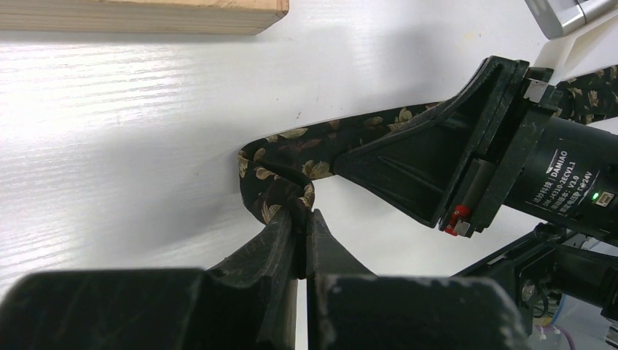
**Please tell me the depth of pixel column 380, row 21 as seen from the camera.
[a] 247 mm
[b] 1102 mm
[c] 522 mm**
[a]

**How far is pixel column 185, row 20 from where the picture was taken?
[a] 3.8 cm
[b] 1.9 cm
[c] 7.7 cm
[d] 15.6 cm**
[d]

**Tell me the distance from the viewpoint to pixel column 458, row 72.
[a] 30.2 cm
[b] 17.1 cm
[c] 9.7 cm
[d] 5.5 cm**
[a]

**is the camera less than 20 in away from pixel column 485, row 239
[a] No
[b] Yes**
[b]

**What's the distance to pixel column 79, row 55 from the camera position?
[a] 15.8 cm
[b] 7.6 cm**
[a]

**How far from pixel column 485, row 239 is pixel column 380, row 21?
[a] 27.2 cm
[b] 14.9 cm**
[a]

